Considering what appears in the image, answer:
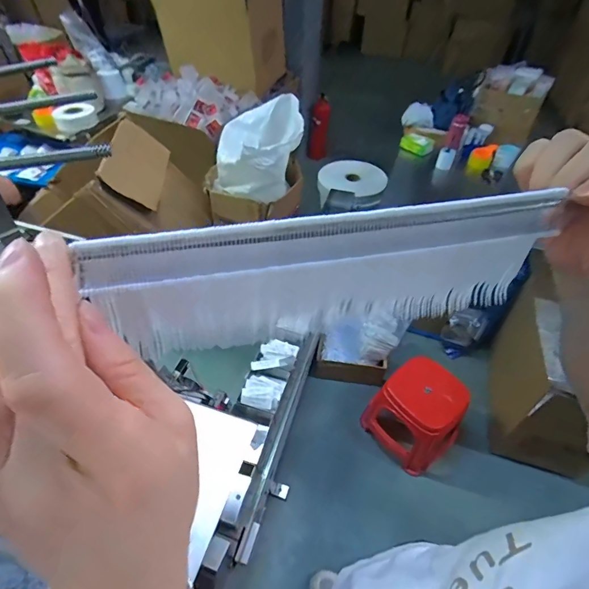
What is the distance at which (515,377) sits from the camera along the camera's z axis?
4.010ft

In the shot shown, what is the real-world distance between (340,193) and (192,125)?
31.56 inches

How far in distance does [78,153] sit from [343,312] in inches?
7.37

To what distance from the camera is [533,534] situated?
250 millimetres

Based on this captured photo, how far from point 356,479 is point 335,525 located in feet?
0.575

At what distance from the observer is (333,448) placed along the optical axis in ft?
4.599

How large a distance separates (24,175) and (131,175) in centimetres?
88.2

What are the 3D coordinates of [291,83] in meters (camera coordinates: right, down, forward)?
(-0.017, -1.392, 2.432)

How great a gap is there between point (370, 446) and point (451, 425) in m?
0.357

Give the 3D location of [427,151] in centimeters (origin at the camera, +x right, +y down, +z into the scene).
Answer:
(61.3, -65.7, 170.0)

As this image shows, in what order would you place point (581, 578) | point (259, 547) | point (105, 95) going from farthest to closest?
point (105, 95) > point (259, 547) > point (581, 578)

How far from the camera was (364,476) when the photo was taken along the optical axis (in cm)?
136.5

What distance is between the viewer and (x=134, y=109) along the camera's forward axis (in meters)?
1.932

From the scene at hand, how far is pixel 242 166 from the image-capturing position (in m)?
1.352

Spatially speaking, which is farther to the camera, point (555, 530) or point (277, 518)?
point (277, 518)

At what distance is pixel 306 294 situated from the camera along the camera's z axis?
0.192 metres

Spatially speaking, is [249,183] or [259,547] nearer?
[259,547]

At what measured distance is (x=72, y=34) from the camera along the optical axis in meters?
1.921

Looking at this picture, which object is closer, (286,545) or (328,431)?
(286,545)

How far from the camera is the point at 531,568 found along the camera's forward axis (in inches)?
8.95

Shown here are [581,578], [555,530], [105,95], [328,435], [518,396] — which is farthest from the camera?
[105,95]

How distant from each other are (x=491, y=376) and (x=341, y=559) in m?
0.772

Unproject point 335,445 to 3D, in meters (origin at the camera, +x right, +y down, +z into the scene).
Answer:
(0.155, 0.577, 1.408)
